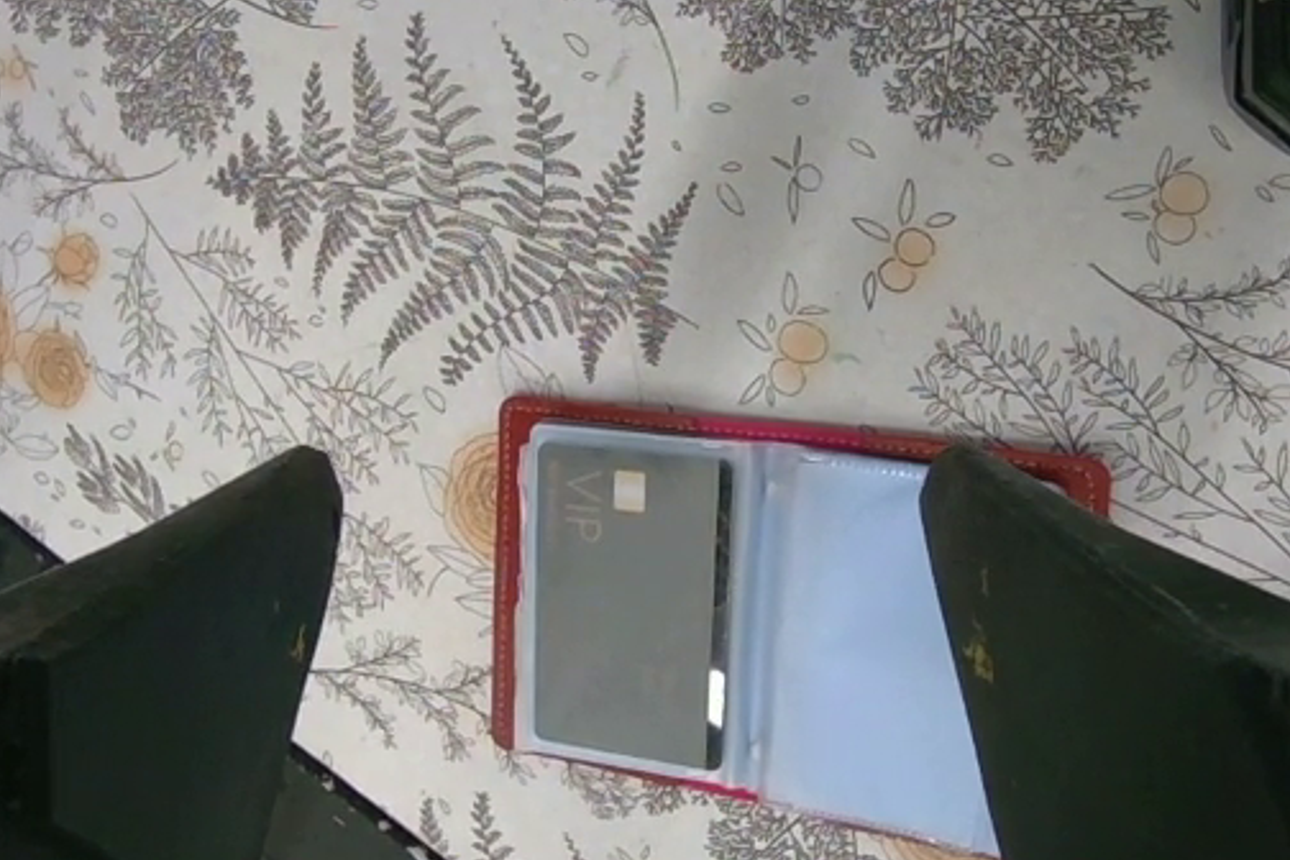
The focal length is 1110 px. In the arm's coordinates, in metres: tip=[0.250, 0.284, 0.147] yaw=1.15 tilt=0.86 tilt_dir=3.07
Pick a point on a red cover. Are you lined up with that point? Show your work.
Red cover: at (817, 436)
Where the gripper would land if lowered vertically: (841, 360)
Offset right in the image: about -0.005 m
Offset up in the image: about -0.020 m
Image right, in the arm's axes = (cos(yaw), sin(yaw)) = (cos(1.15), sin(1.15)) = (0.408, 0.913)
Image up, in the arm's axes = (-sin(yaw), cos(yaw)) = (-0.913, 0.408)
Move = offset right * image right + offset up * image up = -0.005 * (0.408, 0.913) + (-0.020) * (-0.913, 0.408) = (0.016, -0.013) m
Target = tip + move = (0.250, 0.284) + (0.016, -0.013) = (0.266, 0.271) m
Length of the move = sqrt(0.016^2 + (-0.013)^2) = 0.021 m
Lined up (within 0.02 m)? 0.021 >= 0.02, so no
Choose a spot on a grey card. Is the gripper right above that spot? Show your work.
Grey card: at (628, 505)
Where the gripper would land if lowered vertically: (841, 360)
Offset right in the image: about -0.054 m
Offset up in the image: about -0.039 m
Image right, in the arm's axes = (cos(yaw), sin(yaw)) = (cos(1.15), sin(1.15)) = (0.408, 0.913)
Image up, in the arm's axes = (-sin(yaw), cos(yaw)) = (-0.913, 0.408)
Move = offset right * image right + offset up * image up = -0.054 * (0.408, 0.913) + (-0.039) * (-0.913, 0.408) = (0.014, -0.065) m
Target = tip + move = (0.250, 0.284) + (0.014, -0.065) = (0.264, 0.219) m
Length of the move = sqrt(0.014^2 + (-0.065)^2) = 0.066 m
Lined up (within 0.02 m)? 0.066 >= 0.02, so no
